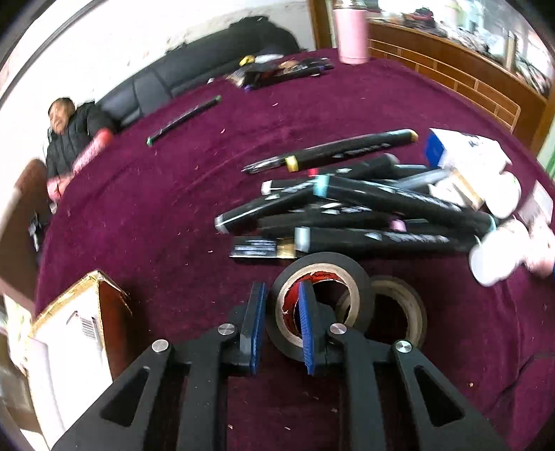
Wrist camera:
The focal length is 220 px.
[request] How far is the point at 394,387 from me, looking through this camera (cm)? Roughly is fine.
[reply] 5 cm.
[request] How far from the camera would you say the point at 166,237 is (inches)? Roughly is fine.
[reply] 7 in.
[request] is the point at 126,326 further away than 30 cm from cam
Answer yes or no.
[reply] No.
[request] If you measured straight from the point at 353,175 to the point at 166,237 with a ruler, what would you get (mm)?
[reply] 170 mm.
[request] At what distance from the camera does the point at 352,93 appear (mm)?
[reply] 273 mm.
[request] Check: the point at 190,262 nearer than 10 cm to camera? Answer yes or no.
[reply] No.
